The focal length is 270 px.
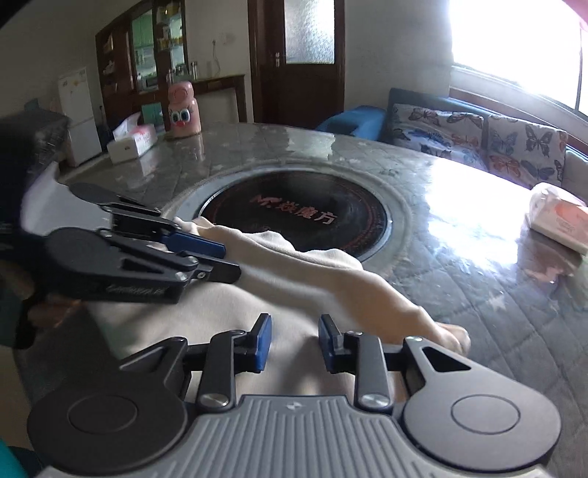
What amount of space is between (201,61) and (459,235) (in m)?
2.831

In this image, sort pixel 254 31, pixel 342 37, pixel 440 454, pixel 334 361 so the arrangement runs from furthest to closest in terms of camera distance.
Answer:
pixel 254 31 → pixel 342 37 → pixel 334 361 → pixel 440 454

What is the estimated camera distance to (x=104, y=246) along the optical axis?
0.424ft

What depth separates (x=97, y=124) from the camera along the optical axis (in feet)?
9.745

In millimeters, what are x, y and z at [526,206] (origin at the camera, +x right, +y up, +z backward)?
(405, 84, -342)

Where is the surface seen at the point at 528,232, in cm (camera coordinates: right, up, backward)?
(33.3, 3.1, -28.2)

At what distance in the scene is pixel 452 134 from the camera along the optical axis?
134.5cm

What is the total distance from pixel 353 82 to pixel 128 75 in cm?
332.5

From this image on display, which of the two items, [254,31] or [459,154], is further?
[254,31]

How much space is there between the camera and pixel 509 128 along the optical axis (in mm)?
1141

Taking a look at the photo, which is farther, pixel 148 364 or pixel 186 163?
pixel 186 163

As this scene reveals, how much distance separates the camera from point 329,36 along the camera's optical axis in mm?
1765

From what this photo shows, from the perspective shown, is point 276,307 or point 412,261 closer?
point 276,307

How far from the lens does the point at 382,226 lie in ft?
0.968

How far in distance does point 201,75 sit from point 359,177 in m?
2.604

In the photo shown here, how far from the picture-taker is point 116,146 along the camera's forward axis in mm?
507

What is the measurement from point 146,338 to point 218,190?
0.269 metres

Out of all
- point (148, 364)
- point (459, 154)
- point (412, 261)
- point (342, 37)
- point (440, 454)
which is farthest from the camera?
point (342, 37)

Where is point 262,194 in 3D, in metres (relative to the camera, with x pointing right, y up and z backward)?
(-0.042, 0.082, -0.363)

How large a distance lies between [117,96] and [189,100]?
12.886 ft

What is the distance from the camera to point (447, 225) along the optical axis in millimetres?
293

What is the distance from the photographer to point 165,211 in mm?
331
